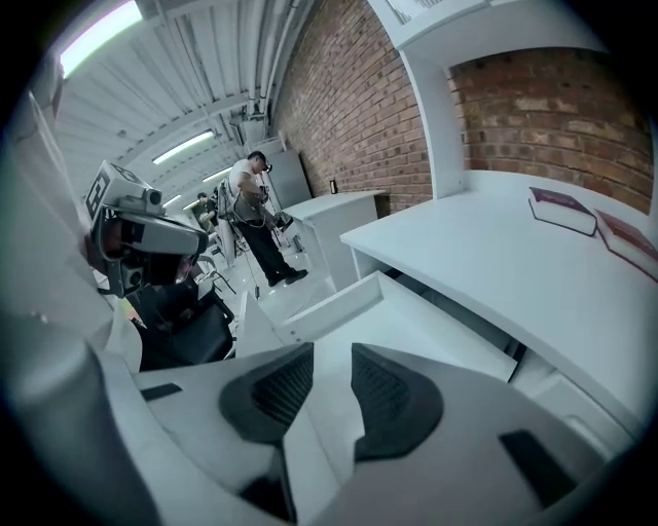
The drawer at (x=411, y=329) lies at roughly 0.321 m from the camera.
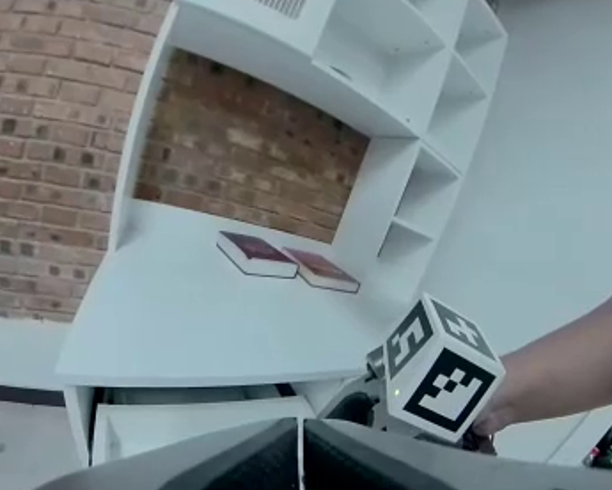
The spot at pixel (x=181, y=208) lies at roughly 0.701 m from the camera.
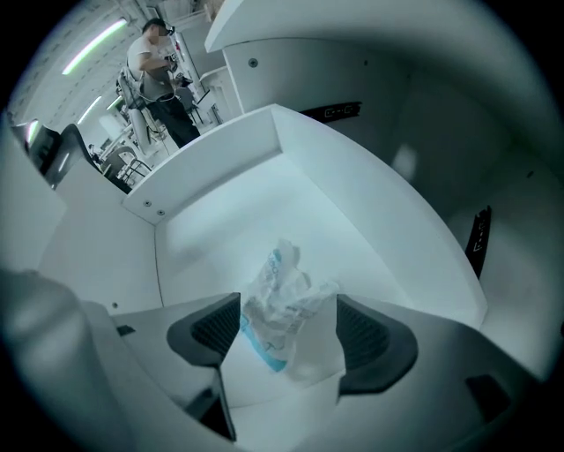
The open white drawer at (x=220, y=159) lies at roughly 0.222 m from the camera.
